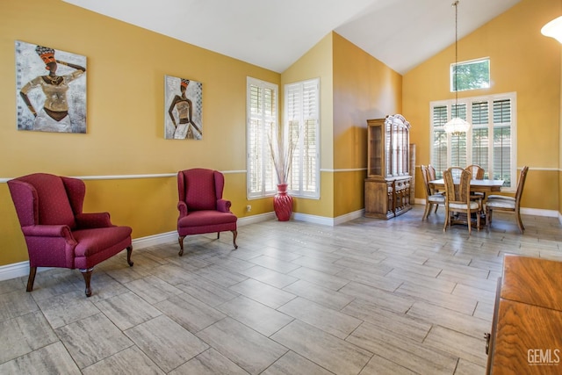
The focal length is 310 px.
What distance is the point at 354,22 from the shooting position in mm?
5324

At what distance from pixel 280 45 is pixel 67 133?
3.66m

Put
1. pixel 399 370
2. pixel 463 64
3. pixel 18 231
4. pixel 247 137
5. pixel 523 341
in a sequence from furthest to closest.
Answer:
pixel 463 64
pixel 247 137
pixel 18 231
pixel 399 370
pixel 523 341

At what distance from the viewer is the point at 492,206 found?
5090 mm

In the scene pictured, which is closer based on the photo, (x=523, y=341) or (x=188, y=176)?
(x=523, y=341)

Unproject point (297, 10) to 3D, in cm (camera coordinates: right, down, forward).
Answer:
(25, -272, 470)

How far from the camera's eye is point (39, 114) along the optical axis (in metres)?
3.33

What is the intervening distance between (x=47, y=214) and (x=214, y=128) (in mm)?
2691

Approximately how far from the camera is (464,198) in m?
4.98

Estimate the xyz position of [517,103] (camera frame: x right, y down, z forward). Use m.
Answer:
(5.13, -1.83, 6.63)

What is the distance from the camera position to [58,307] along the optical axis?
8.42 feet

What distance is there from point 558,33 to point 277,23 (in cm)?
364

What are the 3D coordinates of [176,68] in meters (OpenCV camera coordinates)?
(-1.55, -1.76, 4.55)

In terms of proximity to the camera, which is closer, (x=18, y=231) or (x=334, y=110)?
(x=18, y=231)

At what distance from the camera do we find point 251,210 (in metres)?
5.82

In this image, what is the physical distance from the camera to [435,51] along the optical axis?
748 centimetres

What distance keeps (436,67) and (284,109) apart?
14.1 ft

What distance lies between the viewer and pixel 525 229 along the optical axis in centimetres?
517

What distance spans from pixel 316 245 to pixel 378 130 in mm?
3119

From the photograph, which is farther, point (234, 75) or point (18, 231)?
point (234, 75)

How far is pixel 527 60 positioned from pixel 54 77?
27.7 feet

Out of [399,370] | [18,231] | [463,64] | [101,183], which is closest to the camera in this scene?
[399,370]

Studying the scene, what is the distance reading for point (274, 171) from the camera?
6188 millimetres
